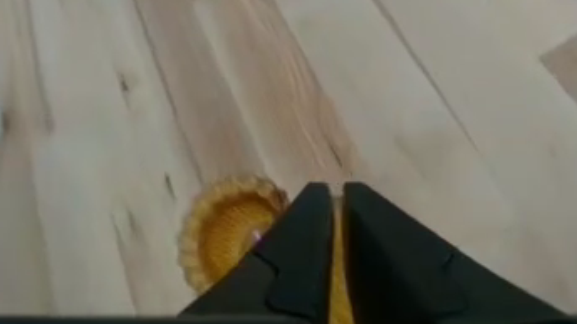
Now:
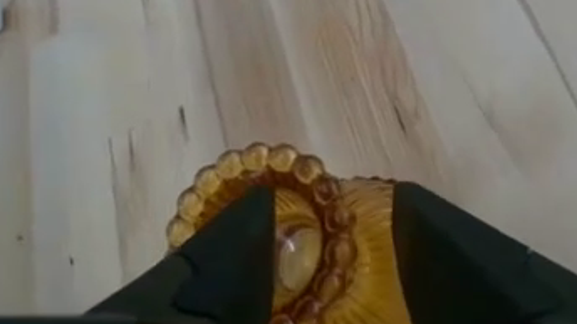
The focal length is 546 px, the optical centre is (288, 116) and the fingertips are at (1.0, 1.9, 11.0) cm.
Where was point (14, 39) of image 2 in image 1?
[15, 140]
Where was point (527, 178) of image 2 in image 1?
[434, 188]
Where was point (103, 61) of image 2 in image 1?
[96, 148]
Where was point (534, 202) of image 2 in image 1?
[441, 203]
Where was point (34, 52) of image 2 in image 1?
[35, 149]
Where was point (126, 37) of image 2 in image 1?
[113, 126]
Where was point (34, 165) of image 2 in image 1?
[48, 243]
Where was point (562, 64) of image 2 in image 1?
[446, 96]
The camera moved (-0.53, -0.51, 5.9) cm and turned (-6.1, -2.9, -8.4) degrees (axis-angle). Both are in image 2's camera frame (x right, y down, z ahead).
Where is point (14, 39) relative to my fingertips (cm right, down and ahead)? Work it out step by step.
Match in image 1: (15, 140)
Lens distortion: small
Without the rotation = (15, 140) rotated by (6.1, 2.9, 8.4) degrees = (51, 45)
Disparity in x = 51 - 14 = 37 px
Pixels from centre = 51 - 288 = -237 px
Depth = (focal length * move right - pixels from centre * move ahead) / disparity = (546 * (-0.53) - (-237) * 5.9) / 37 = (-289.38 - (-1398.3)) / 37 = 1108.92 / 37 = 30.0 cm
Right of the camera ~ -15.2 cm
Down from the camera ~ -4.3 cm
Offset = (right, down, depth) - fingertips = (-15.2, -4.3, 30.0) - (1.0, 1.9, 11.0) = (-16.2, -6.2, 19.0) cm
If I closed now, would that point be between the fingertips? no
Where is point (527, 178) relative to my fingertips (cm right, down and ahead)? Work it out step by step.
Match in image 1: (434, 188)
Lens distortion: small
Without the rotation = (434, 188) rotated by (6.1, 2.9, 8.4) degrees = (454, 153)
Disparity in x = 454 - 527 = -73 px
Pixels from centre = 454 - 288 = 166 px
Depth = (focal length * move right - pixels from centre * move ahead) / disparity = (546 * (-0.53) - 166 * 5.9) / (-73) = (-289.38 - 979.4) / (-73) = -1268.78 / (-73) = 17.4 cm
Right of the camera = (x - centre x) * depth / focal length = (527 - 288) * 17.4 / 546 = 7.6 cm
Down from the camera = (y - centre y) * depth / focal length = (178 - 116) * 17.4 / 546 = 2.0 cm
Offset = (right, down, depth) - fingertips = (7.6, 2.0, 17.4) - (1.0, 1.9, 11.0) = (6.6, 0.1, 6.4) cm
If I closed now, would that point be between the fingertips? no
